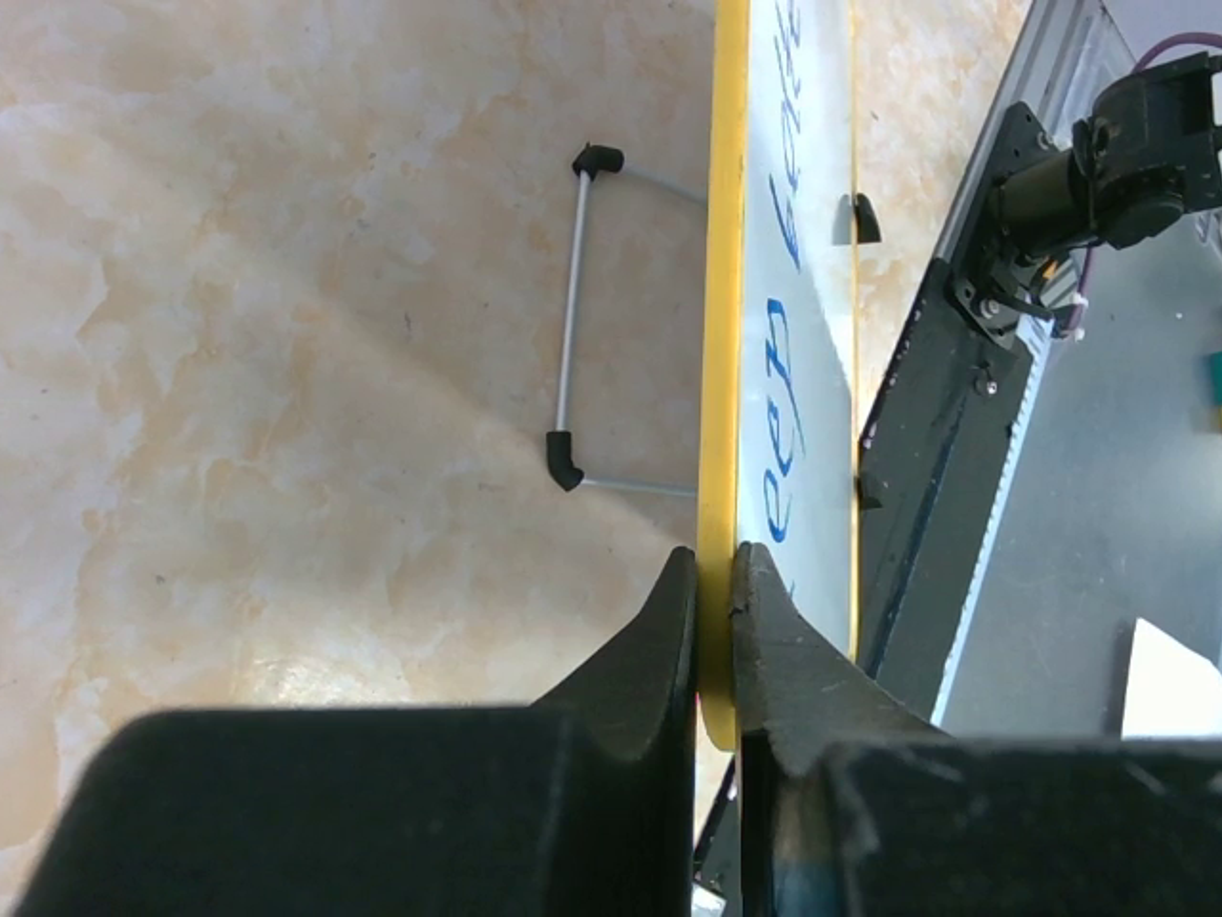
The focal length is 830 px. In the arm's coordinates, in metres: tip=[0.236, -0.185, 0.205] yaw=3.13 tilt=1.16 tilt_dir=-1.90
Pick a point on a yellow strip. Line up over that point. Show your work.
Yellow strip: pixel (732, 56)
Going straight down, the gripper lands at: (409, 589)
Gap right in the image ≈ -0.006 m, ignoring height (the point only appears right of the landing spot because of the viewpoint)
Gap up in the image ≈ 0.094 m
Image right, in the arm's axes = (cos(yaw), sin(yaw)) = (cos(3.13), sin(3.13)) = (-1.000, 0.012)
Image up, in the arm's axes = (-sin(yaw), cos(yaw)) = (-0.012, -1.000)
Move = gap right · image right + gap up · image up = -0.006 · (-1.000, 0.012) + 0.094 · (-0.012, -1.000) = (0.005, -0.094) m
Target = tip + move = (0.236, -0.185) + (0.005, -0.094) = (0.241, -0.279) m
Distance to move = √(0.005² + (-0.094)²) = 0.094 m
Already lined up (within 0.02 m)? 0.094 ≥ 0.02, so no
